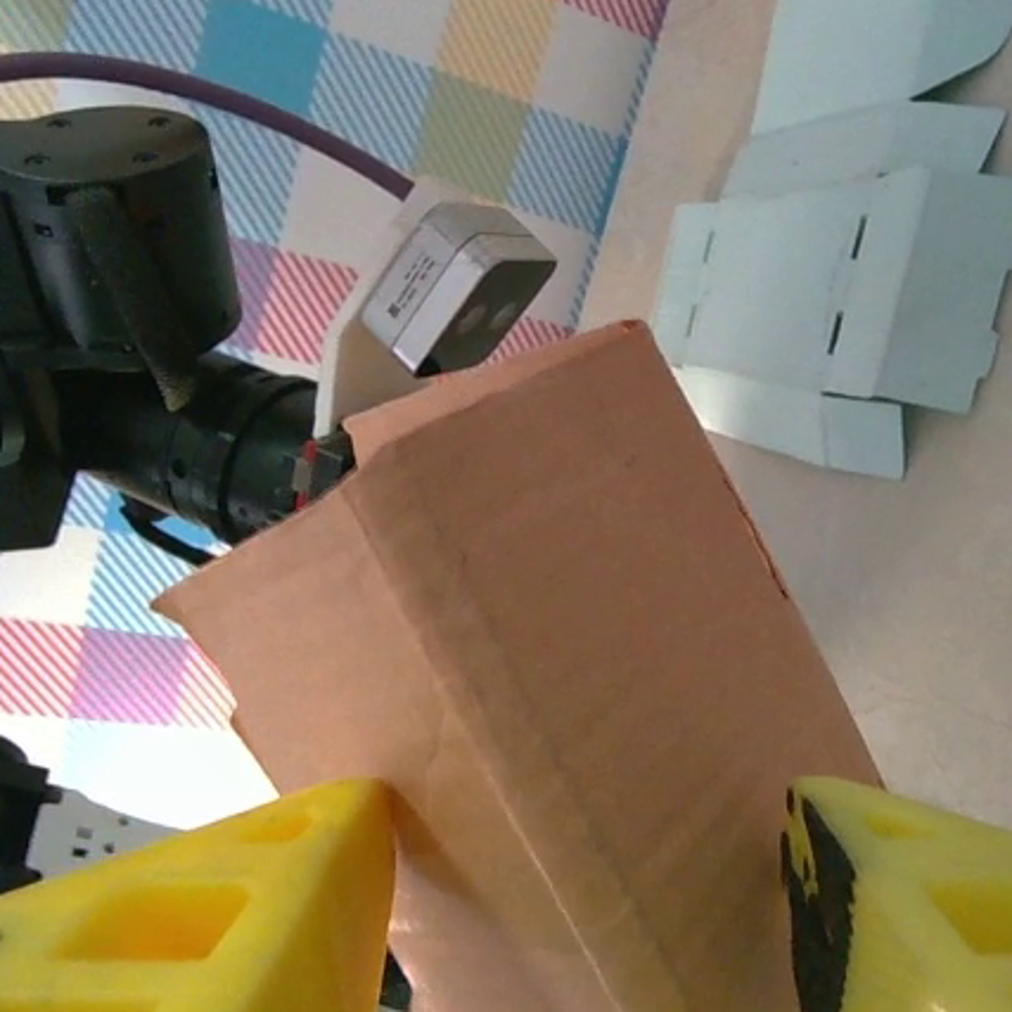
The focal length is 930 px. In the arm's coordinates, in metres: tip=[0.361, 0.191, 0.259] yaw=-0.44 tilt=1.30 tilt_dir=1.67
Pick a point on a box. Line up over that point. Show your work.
Box: pixel (529, 624)
Spot straight below the gripper: (639, 830)
Gap right in the picture ≈ 0.012 m (measured in the arm's xy plane; from this camera angle, the point appears left of the landing spot)
Gap up in the picture ≈ 0.016 m
Picture right, in the arm's axes = (cos(yaw), sin(yaw)) = (cos(-0.44), sin(-0.44)) = (0.905, -0.426)
Picture up, in the arm's axes = (-sin(yaw), cos(yaw)) = (0.426, 0.905)
Move = gap right * picture right + gap up * picture up = 0.012 * (0.905, -0.426) + 0.016 * (0.426, 0.905) = (0.018, 0.009) m
New position = tip + move = (0.361, 0.191) + (0.018, 0.009) = (0.379, 0.200) m
Distance to move = sqrt(0.018^2 + 0.009^2) = 0.02012 m
Already lined up (within 0.02 m)? 0.02012 >= 0.02, so no
